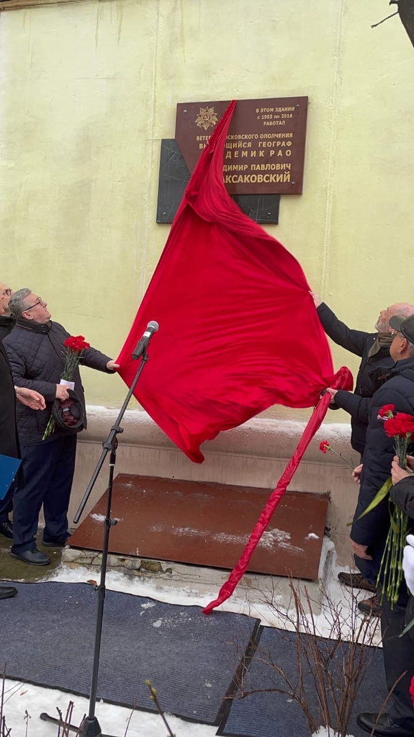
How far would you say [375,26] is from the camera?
5.10 m

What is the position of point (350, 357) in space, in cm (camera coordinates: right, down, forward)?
(108, -8, 516)

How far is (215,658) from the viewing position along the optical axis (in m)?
3.63

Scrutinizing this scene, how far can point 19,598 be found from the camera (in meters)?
4.32

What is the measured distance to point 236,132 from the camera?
17.7ft

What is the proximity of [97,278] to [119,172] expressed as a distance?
90cm

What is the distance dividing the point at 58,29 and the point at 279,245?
3.09 m

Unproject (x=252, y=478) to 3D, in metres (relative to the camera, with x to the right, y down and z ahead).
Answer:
(0.35, 0.84, 5.25)

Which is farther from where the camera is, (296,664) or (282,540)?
(282,540)

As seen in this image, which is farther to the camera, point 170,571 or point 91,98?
point 91,98

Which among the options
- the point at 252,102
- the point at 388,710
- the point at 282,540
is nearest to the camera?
the point at 388,710

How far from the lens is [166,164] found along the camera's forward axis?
18.5 feet

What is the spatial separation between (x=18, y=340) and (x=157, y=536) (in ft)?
5.65

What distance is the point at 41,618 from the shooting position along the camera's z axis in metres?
4.04

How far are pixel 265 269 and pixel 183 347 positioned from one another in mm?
788

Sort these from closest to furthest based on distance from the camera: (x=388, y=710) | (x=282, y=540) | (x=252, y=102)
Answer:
(x=388, y=710), (x=282, y=540), (x=252, y=102)

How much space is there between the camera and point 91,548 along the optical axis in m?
4.65

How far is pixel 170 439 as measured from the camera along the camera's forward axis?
5266 mm

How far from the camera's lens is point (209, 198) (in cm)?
484

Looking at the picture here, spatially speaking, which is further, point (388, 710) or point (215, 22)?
point (215, 22)

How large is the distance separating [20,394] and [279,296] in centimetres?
193

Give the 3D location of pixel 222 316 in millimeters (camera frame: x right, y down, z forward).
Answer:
(110, -360, 4781)

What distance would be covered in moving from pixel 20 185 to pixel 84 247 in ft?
2.81
